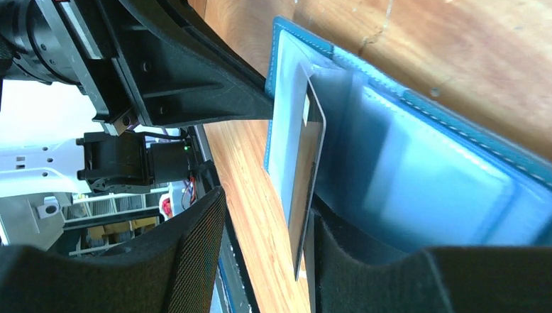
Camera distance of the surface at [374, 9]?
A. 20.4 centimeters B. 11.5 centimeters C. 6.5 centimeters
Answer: B
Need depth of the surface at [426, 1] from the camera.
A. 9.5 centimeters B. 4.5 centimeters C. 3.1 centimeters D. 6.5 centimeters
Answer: A
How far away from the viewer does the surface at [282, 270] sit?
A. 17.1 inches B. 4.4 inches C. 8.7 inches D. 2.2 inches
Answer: C
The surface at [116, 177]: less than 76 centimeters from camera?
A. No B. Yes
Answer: B
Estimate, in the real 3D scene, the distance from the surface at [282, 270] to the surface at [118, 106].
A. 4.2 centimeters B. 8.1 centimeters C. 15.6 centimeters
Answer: C
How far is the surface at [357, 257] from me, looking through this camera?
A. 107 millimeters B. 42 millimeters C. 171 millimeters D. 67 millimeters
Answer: D
